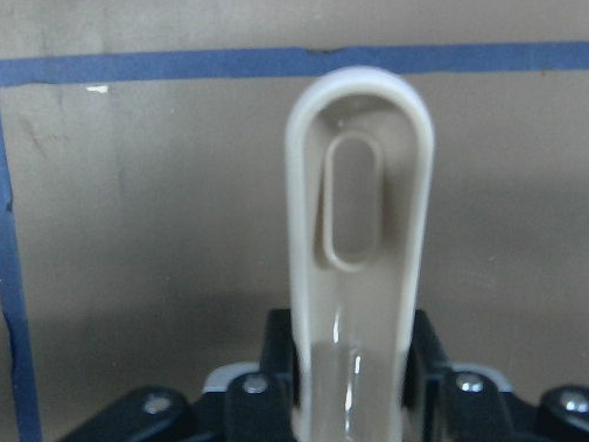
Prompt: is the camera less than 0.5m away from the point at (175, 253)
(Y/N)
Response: Y.

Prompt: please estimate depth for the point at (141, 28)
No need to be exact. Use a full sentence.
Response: The distance from the camera to the point at (141, 28) comes out to 0.20m.

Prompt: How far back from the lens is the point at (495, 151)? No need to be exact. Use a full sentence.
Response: The point at (495, 151) is at a depth of 0.20m.

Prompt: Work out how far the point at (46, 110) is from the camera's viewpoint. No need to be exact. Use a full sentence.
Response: The distance from the camera to the point at (46, 110) is 0.20m.

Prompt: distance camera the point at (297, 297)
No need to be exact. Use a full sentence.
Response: The point at (297, 297) appears at a camera distance of 0.13m.

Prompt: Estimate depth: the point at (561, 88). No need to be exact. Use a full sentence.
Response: The point at (561, 88) is at a depth of 0.19m.

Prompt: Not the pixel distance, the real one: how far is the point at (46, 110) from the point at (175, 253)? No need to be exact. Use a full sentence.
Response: The actual distance between the point at (46, 110) and the point at (175, 253) is close to 0.07m.

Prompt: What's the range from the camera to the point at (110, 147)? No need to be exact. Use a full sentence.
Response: The point at (110, 147) appears at a camera distance of 0.20m.

